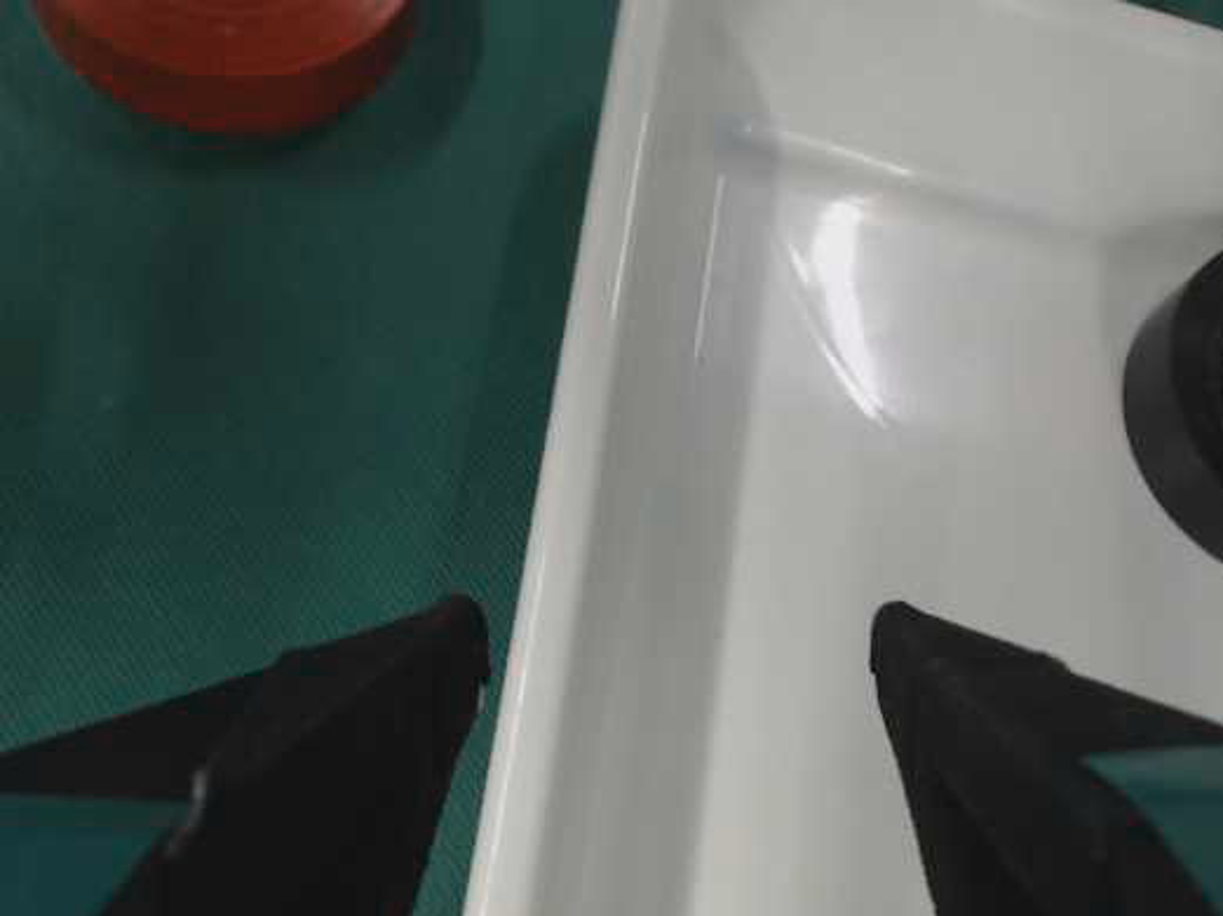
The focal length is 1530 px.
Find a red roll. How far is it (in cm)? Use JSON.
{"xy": [224, 45], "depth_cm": 27.0}
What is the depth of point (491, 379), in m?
0.28
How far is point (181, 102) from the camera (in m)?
0.28
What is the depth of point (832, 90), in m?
0.30
